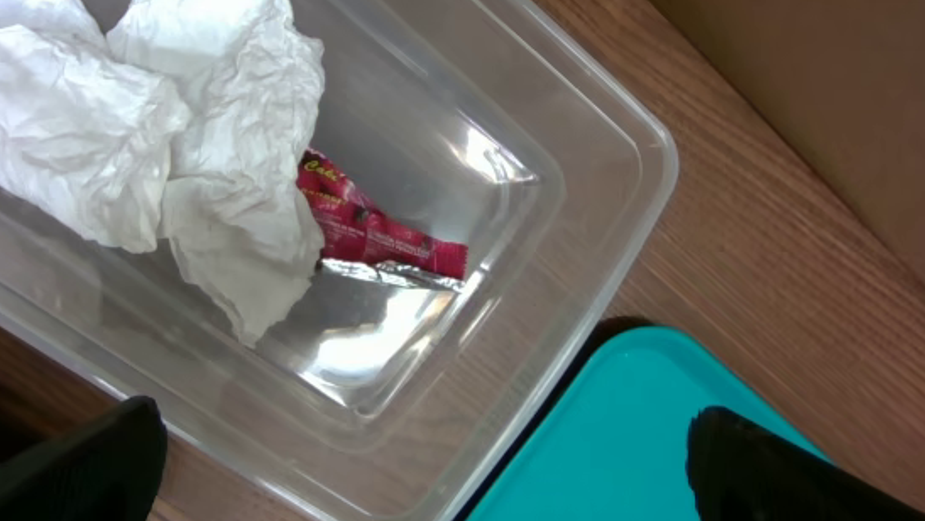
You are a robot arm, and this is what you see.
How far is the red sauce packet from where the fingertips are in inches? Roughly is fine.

7 inches

